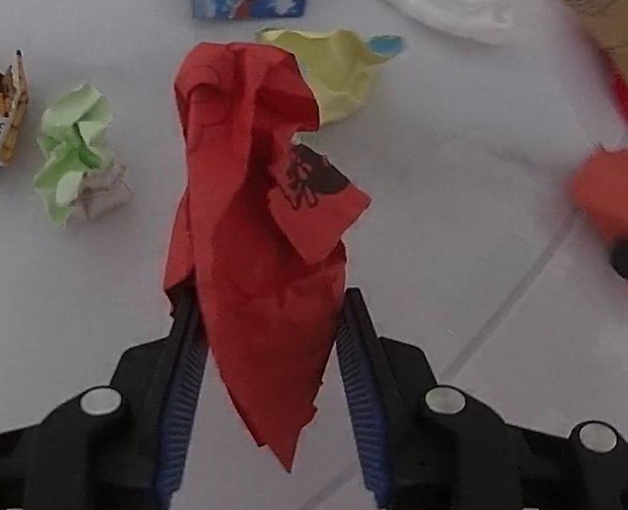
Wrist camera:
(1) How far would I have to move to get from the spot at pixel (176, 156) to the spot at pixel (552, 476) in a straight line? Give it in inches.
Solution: ~6.1 inches
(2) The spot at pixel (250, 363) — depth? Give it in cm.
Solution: ~9.8 centimeters
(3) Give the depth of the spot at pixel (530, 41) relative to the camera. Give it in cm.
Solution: ~22.9 centimeters
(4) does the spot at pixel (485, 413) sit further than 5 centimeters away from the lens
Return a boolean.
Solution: true
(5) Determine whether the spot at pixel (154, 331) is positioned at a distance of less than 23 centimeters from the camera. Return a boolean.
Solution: true
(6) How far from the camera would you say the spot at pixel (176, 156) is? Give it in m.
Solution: ~0.177 meters
